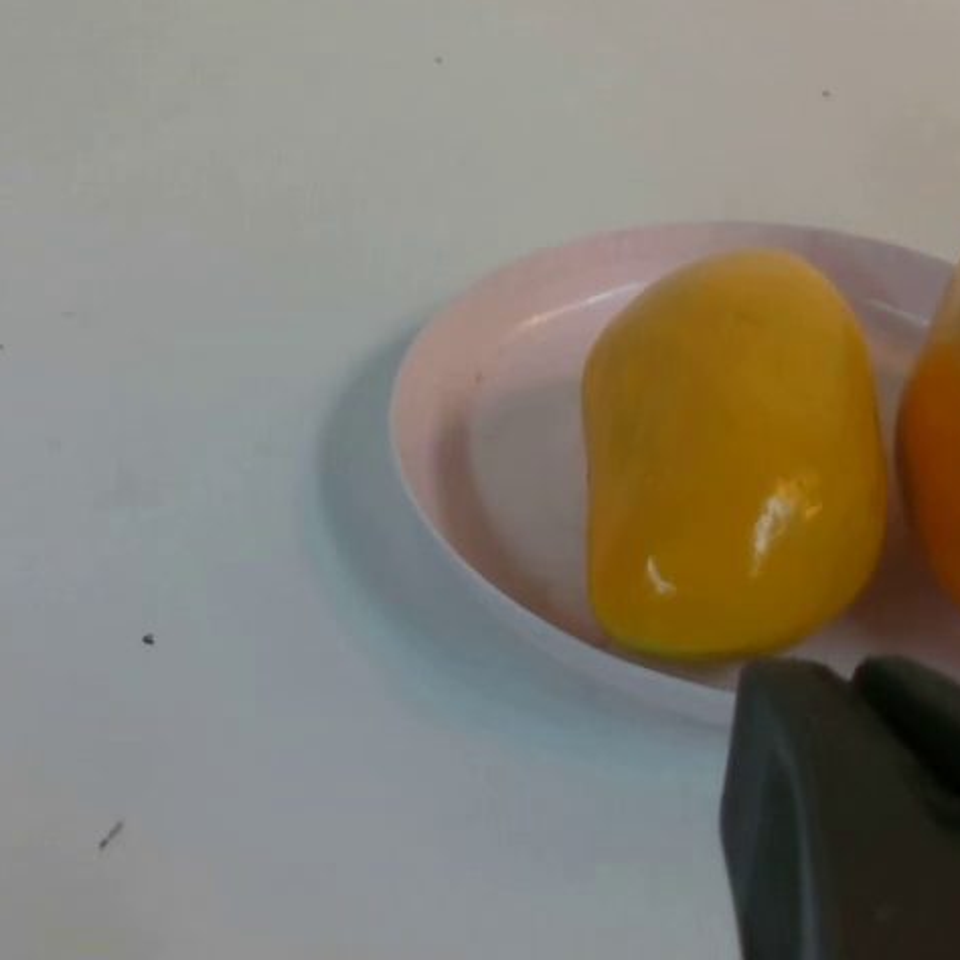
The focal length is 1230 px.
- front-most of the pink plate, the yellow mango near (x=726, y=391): the yellow mango
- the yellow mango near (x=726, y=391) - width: 2.4in
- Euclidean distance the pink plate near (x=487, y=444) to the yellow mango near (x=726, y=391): 3.5in
